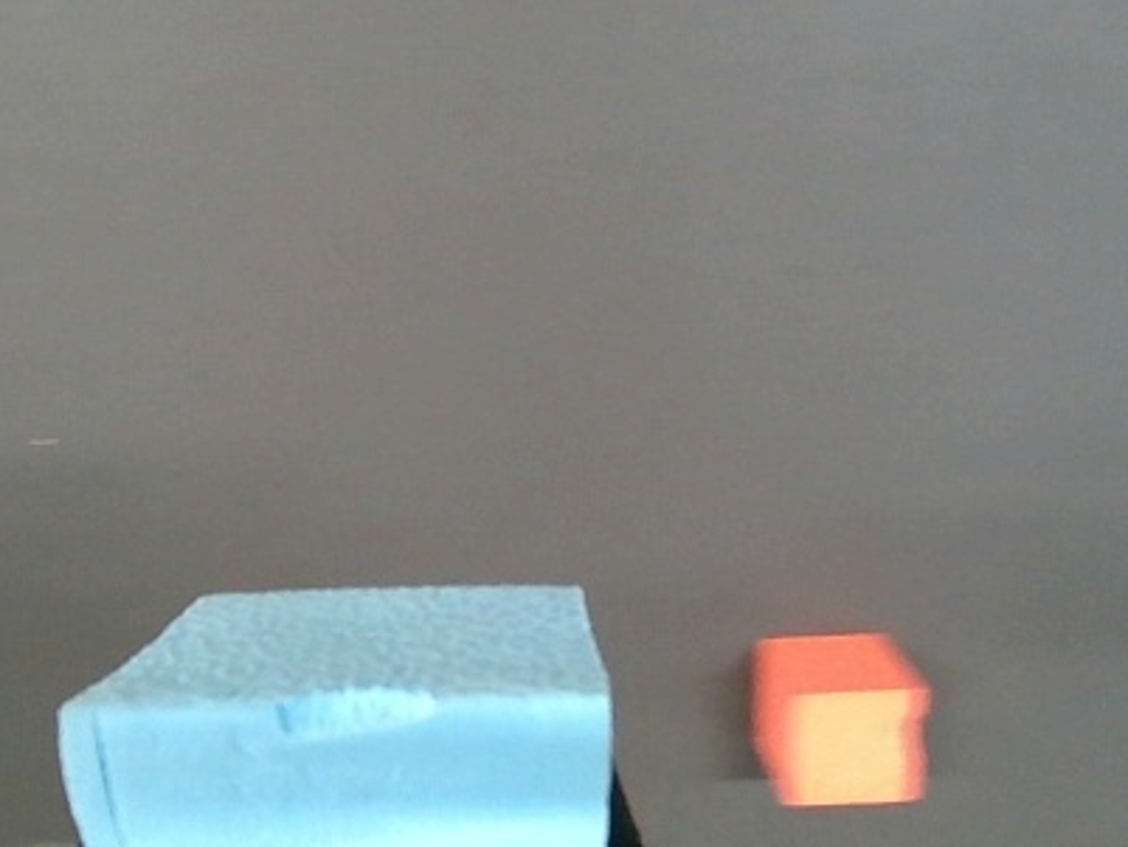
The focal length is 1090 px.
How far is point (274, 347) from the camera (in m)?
0.56
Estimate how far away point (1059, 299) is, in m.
0.53
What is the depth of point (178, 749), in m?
0.12
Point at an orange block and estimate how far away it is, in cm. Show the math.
Location: (836, 699)
Edge pixels: (755, 718), (921, 718)
Span in the image = 921 − 755 = 166 px
Real span ≈ 8.5 cm
Depth = focal length × real span / span in the image = 1090 × 8.5 / 166 = 55.8 cm
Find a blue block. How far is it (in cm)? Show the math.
Location: (338, 794)
Edge pixels: (83, 841), (607, 837)
Span in the image = √((607 − 83)² + (841 − 837)²) = 524 px
Real span ≈ 5.9 cm
Depth = focal length × real span / span in the image = 1090 × 5.9 / 524 = 12.3 cm
